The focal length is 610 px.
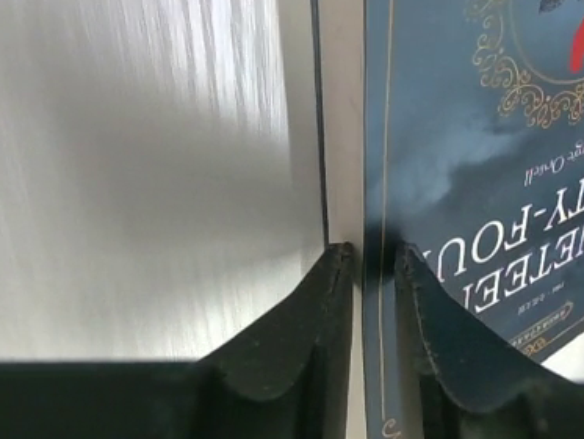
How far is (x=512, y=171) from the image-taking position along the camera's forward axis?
0.15 metres

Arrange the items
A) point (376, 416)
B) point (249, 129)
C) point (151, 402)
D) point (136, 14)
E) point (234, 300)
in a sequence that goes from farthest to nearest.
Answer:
1. point (376, 416)
2. point (234, 300)
3. point (249, 129)
4. point (136, 14)
5. point (151, 402)

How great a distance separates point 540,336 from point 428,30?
13.2 cm

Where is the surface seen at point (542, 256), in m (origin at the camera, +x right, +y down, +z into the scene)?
(0.077, 0.011, 0.181)

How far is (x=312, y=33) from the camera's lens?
0.12m

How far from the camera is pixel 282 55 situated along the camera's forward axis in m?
0.12

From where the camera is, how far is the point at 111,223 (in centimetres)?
12.2

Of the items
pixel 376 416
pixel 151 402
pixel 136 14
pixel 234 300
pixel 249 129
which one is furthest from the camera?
pixel 376 416

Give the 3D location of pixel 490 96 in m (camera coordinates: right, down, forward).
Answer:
(0.046, -0.028, 0.136)

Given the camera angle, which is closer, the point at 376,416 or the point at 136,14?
the point at 136,14

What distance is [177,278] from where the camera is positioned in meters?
0.14

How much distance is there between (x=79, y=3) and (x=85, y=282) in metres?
0.05

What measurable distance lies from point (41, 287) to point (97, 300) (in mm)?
12

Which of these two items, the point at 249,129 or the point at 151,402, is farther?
the point at 249,129

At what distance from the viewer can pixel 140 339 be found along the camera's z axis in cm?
14.0

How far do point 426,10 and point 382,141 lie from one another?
28mm

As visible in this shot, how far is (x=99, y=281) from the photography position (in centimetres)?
12.7

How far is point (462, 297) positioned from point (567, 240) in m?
0.05

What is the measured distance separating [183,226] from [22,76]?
0.142 feet

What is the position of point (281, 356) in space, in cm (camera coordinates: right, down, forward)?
(-0.1, 1.8, 8.2)

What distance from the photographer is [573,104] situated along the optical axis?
0.15 meters

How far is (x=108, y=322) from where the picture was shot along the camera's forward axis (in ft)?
0.44

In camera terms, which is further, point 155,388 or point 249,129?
point 249,129
